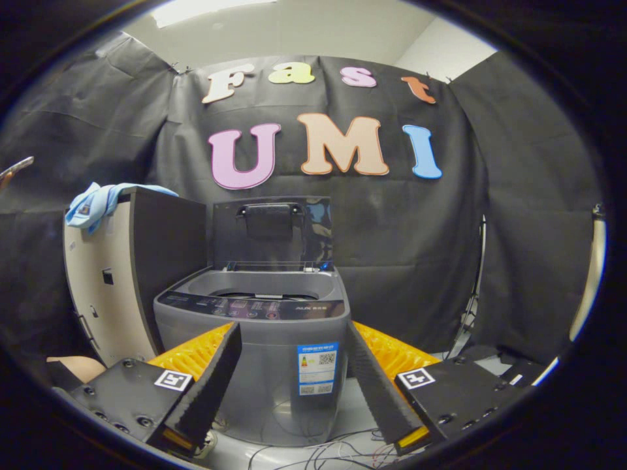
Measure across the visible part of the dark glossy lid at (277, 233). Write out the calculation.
Real size ≈ 34.1 cm
Endpoints: (213, 233), (331, 233)
Size in pixels = 331 − 213 = 118 px
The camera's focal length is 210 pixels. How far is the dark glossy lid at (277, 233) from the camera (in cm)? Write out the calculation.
Distance from the camera = focal length × real size ÷ size in pixels = 210 × 34.1 ÷ 118 = 60.7 cm
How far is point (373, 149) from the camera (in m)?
0.69
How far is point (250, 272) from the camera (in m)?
0.51
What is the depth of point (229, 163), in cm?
73.3
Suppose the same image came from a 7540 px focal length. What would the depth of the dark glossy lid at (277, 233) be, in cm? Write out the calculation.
Distance from the camera = focal length × real size ÷ size in pixels = 7540 × 34.1 ÷ 118 = 2178.9 cm
